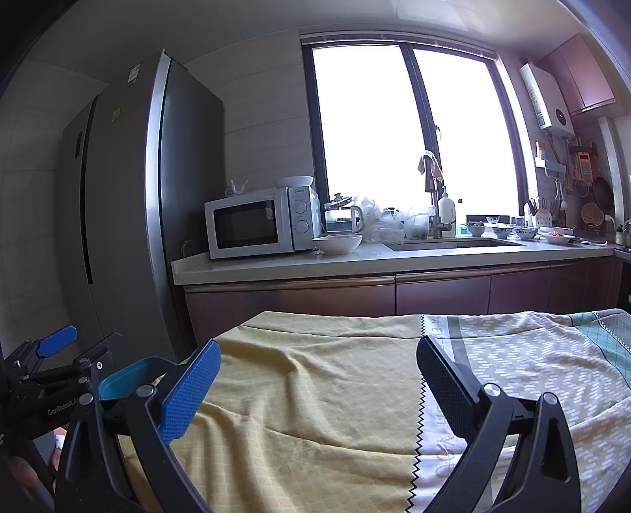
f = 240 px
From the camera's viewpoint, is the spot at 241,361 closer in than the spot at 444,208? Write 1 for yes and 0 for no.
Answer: 1
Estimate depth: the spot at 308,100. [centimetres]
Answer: 111.0
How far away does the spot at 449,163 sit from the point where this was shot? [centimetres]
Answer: 120.8
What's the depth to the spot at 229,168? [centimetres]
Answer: 121.8
